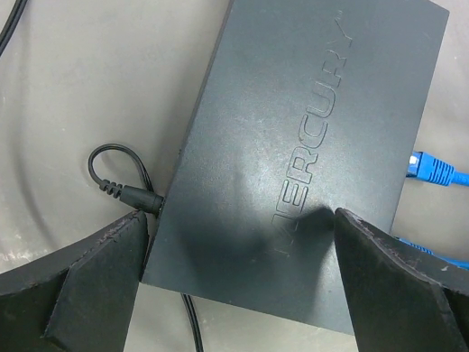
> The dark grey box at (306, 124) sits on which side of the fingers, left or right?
right
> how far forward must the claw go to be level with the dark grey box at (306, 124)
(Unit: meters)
around 0.030 m
